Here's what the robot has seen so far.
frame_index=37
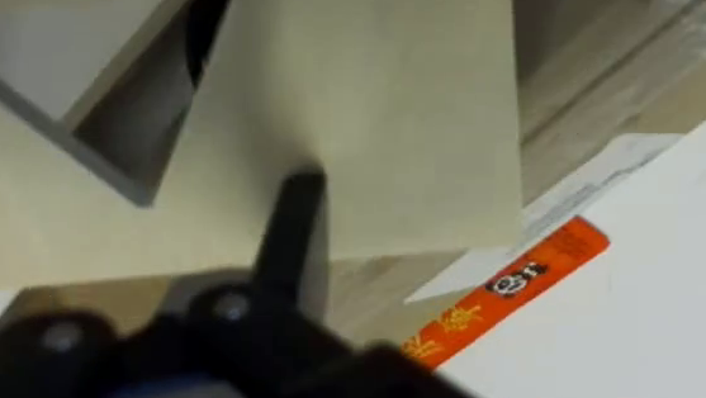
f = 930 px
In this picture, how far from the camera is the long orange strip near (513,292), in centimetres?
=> 36.2cm
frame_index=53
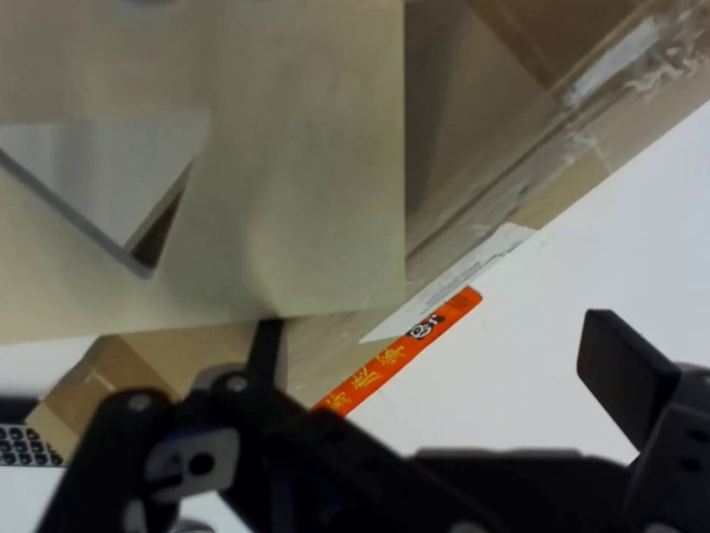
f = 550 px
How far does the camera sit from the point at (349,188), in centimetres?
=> 12.8cm
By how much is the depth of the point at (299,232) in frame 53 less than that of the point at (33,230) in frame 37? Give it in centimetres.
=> 3.0cm
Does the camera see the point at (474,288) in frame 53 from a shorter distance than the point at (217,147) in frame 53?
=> no
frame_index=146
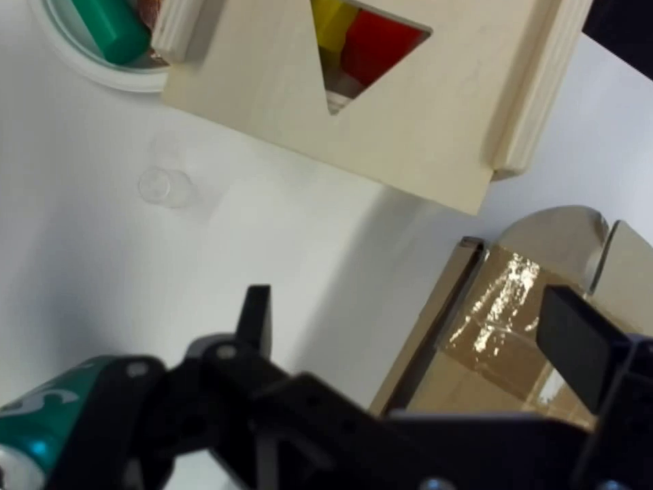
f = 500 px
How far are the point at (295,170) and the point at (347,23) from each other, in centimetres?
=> 9.2cm
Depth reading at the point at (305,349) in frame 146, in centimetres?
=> 32.0cm
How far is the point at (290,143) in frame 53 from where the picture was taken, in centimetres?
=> 11.9cm
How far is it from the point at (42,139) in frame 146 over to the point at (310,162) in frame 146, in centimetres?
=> 17.2cm
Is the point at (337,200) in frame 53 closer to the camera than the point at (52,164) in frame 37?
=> yes
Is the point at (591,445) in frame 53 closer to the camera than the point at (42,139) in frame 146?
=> no
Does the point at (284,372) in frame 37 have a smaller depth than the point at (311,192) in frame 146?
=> yes
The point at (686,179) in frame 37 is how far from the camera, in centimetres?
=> 32.6cm
